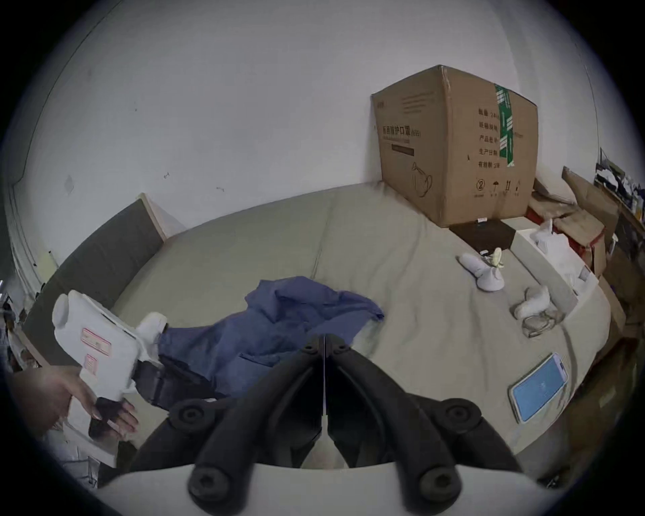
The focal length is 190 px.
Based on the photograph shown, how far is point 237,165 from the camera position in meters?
0.896

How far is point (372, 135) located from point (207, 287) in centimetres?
103.6

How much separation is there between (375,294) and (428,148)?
0.487m

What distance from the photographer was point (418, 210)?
0.639m

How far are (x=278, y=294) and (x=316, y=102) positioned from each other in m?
0.933

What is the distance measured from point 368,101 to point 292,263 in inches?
36.18

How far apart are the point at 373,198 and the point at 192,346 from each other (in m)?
0.823

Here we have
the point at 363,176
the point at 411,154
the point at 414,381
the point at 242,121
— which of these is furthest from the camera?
the point at 363,176

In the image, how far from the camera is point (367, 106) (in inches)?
30.25

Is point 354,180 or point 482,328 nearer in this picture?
point 482,328

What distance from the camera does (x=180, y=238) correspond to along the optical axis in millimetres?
961

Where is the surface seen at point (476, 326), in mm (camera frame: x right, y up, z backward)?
(284, -126, -263)

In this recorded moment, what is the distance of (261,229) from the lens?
0.736m

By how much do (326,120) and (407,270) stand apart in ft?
2.785

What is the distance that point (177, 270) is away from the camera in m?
0.634

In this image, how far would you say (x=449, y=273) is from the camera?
375mm

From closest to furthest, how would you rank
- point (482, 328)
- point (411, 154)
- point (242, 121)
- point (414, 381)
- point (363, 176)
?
point (414, 381) → point (482, 328) → point (411, 154) → point (242, 121) → point (363, 176)

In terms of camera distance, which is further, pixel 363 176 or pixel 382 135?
pixel 363 176

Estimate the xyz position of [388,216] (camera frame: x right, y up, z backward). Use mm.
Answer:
(231, 147, -632)

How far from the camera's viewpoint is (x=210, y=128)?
2.449ft

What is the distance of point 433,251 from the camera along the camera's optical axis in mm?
447

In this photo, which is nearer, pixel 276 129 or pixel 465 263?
pixel 465 263

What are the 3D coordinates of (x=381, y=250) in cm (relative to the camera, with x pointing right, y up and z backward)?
(15.6, 2.2, -48.9)
